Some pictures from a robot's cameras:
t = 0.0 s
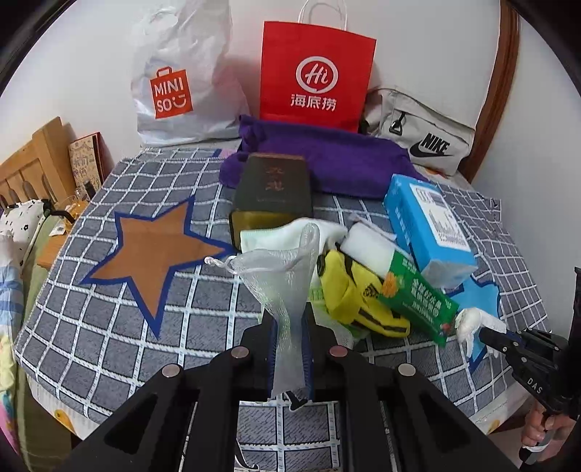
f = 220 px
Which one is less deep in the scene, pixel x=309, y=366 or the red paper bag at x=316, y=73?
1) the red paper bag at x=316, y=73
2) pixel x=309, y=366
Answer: 2)
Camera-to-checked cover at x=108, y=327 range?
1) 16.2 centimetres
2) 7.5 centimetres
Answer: 1)
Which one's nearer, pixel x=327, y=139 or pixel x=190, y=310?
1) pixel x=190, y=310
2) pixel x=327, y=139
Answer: 1)
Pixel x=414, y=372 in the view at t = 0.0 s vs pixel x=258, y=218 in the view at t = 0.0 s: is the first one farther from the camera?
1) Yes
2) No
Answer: 2)
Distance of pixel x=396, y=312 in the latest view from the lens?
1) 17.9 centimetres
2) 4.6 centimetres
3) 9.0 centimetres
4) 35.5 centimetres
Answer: 1)
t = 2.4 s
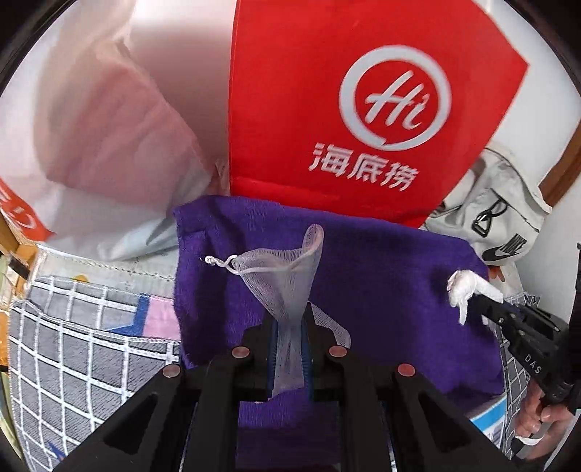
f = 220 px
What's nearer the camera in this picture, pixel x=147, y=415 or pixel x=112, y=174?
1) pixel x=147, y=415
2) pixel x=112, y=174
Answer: 1)
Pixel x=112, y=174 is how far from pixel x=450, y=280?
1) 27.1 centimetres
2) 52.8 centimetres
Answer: 1)
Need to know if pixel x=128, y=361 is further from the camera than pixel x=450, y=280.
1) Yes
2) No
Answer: 2)
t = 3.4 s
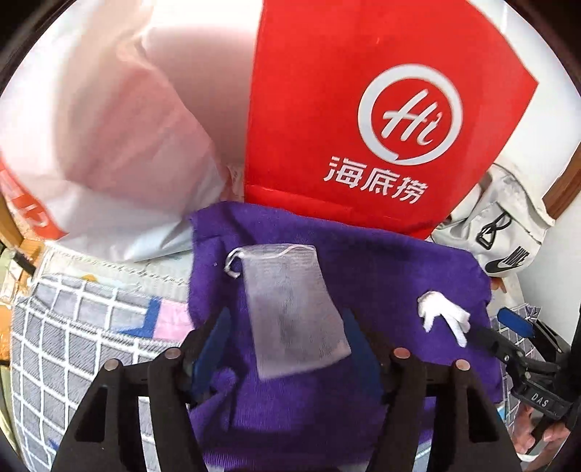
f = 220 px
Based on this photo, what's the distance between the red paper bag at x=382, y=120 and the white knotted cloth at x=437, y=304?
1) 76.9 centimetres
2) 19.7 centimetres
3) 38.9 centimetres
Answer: 2)
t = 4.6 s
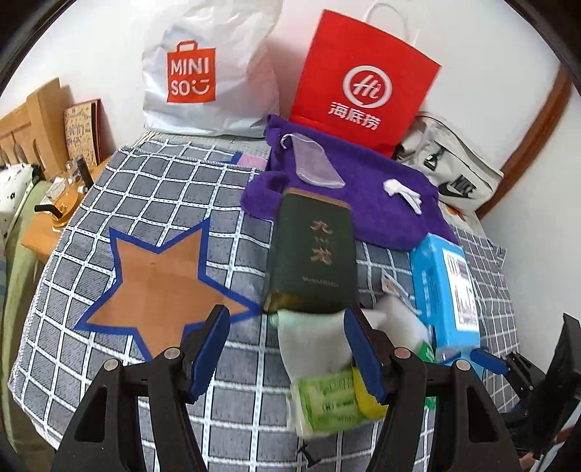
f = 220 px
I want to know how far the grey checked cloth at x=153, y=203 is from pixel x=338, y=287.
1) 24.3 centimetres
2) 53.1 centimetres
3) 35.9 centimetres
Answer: 1)
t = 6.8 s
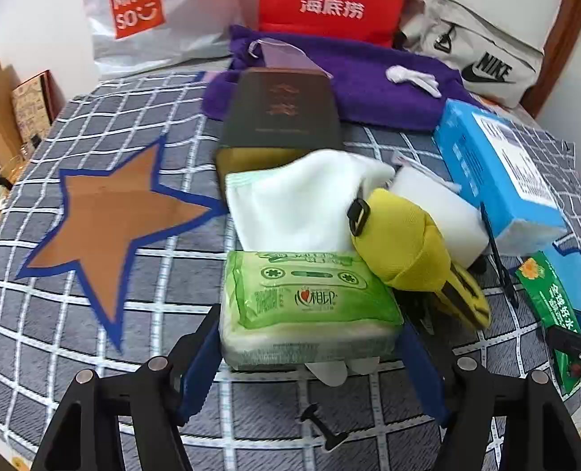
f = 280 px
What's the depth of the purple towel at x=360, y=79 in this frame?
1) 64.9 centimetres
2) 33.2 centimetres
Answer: 2)
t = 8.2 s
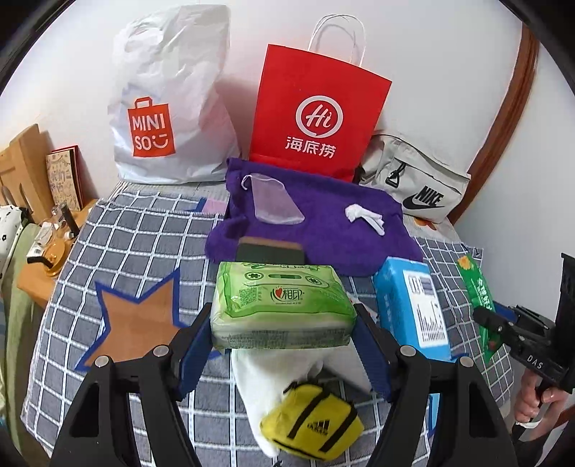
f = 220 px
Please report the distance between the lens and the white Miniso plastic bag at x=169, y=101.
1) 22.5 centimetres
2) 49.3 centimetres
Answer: 1)
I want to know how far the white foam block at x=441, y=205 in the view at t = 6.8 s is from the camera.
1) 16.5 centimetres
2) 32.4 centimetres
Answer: 1)
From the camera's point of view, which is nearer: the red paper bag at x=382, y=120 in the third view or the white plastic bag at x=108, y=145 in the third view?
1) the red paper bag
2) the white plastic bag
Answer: 2)
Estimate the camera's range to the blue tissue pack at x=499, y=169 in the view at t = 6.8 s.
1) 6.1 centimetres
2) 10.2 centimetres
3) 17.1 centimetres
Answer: 3)
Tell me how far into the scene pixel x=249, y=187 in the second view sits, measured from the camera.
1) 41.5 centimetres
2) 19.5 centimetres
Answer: 2)
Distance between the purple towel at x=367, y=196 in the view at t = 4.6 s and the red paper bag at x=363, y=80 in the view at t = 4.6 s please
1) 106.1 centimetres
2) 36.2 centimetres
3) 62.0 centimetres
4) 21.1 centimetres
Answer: 4)
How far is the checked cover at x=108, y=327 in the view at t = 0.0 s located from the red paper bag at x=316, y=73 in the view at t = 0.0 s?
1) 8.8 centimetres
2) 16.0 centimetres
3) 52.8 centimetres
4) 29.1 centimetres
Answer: 3)
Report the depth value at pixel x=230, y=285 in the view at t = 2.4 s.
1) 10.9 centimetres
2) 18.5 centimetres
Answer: 2)
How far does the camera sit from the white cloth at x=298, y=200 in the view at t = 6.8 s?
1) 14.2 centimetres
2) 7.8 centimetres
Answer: 1)
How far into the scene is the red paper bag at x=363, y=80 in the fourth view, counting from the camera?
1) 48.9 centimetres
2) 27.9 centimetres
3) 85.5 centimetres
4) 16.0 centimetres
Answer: 2)
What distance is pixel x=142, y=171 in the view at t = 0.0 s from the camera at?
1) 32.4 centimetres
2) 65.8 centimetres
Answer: 1)
